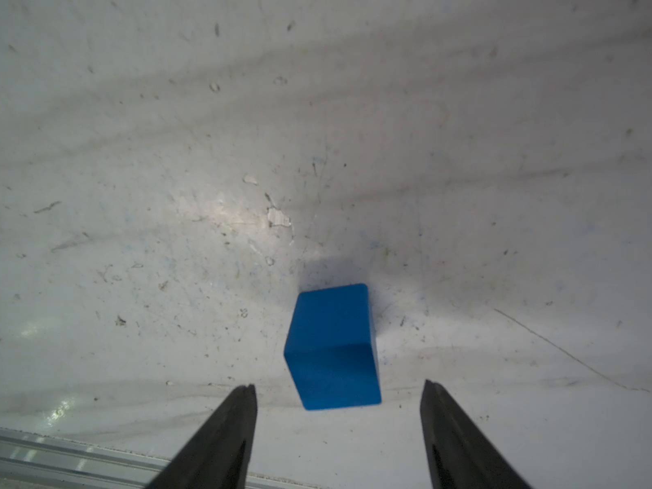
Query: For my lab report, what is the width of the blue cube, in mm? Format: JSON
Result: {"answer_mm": 30}
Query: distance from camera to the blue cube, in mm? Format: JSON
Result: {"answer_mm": 89}
